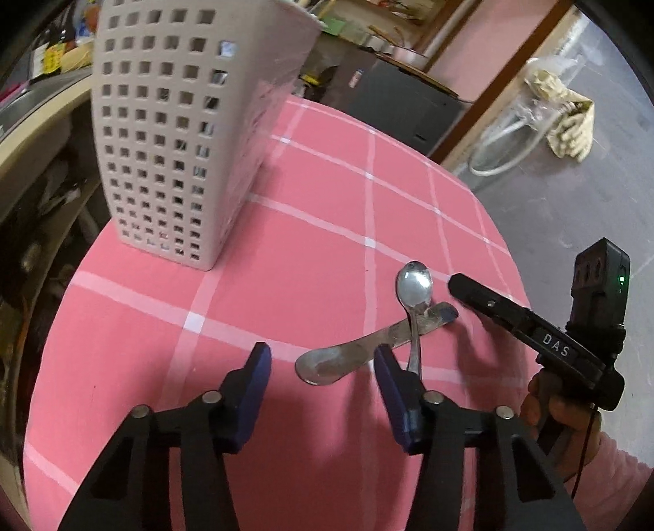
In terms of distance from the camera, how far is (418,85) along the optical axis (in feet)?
2.745

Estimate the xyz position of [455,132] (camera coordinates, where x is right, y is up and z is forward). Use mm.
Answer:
(475, 506, 762)

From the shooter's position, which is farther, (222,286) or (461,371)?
(461,371)

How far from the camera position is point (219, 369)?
10.1 centimetres

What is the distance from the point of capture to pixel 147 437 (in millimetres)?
45

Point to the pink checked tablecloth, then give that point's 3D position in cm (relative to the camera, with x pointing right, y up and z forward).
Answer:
[310,228], at (-1.2, 2.7, 18.2)

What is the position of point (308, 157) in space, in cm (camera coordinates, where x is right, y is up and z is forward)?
(-1.8, 10.9, 23.7)

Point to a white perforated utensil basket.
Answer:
(183, 135)

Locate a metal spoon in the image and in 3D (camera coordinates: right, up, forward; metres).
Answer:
(415, 286), at (0.067, -0.015, 0.183)

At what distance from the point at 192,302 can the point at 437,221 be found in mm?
267

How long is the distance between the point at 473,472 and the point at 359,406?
0.383 ft

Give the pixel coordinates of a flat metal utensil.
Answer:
(368,348)

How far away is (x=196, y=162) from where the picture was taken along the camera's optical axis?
7.7 cm

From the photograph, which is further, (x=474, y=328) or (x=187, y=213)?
(x=474, y=328)

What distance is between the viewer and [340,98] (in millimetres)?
1022

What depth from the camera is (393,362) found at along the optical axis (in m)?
0.096

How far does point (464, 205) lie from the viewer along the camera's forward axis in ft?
1.103

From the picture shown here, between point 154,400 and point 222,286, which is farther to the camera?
point 222,286

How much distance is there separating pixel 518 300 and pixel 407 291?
210mm

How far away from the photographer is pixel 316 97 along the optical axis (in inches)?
53.87

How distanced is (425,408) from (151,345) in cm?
11.6
